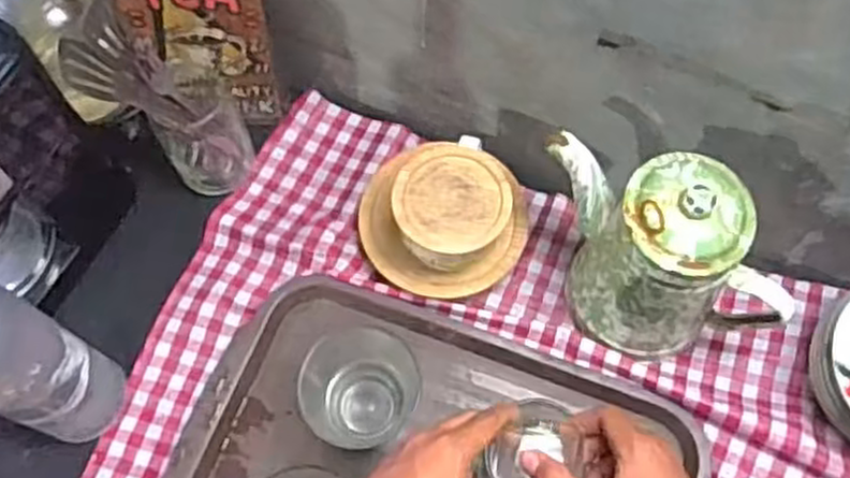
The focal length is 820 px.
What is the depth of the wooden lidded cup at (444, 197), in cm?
74.6
